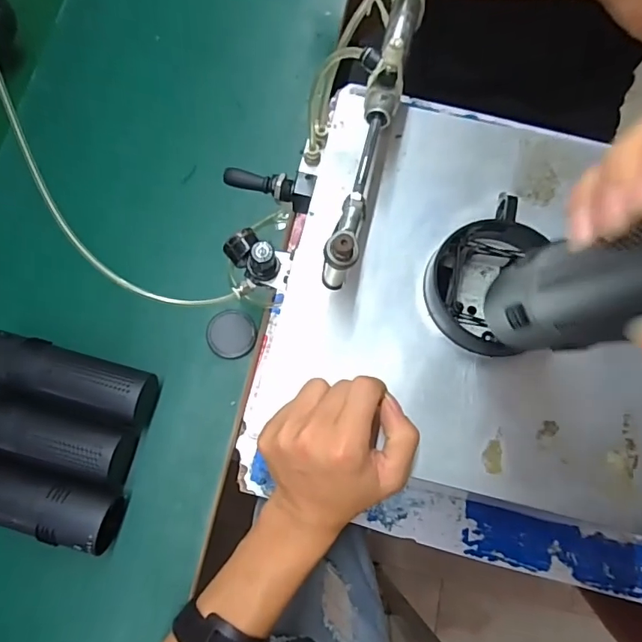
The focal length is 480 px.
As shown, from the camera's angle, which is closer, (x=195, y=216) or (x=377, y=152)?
(x=377, y=152)

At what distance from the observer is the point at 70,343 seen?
500 millimetres

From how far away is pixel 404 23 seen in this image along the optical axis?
0.38 metres

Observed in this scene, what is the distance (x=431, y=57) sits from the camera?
0.73 metres

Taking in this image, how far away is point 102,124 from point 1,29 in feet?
0.61

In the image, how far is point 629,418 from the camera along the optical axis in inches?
13.96

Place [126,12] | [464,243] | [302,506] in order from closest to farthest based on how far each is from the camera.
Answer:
[302,506], [464,243], [126,12]

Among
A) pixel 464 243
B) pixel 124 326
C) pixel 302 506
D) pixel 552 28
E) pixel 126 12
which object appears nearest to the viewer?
pixel 302 506

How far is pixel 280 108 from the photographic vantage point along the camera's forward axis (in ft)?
1.99

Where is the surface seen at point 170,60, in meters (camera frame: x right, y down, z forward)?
(-0.186, -0.316, 0.603)

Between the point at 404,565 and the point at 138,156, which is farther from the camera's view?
the point at 404,565

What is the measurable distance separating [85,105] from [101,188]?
0.10 m

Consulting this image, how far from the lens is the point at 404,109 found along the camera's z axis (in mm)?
425

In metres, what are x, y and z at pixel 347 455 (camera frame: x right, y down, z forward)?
(0.015, 0.080, 0.280)

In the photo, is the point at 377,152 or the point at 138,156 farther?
the point at 138,156

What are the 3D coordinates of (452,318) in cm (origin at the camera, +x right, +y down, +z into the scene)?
(9.6, -0.1, 36.5)

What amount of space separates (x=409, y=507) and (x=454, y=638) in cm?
85.4

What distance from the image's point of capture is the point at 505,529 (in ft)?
1.56

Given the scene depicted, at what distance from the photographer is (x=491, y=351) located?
357 millimetres

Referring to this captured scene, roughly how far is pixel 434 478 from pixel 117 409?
11.08 inches

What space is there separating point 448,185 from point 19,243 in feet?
1.42

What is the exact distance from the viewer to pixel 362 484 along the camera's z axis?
0.963ft

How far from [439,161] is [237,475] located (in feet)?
1.14
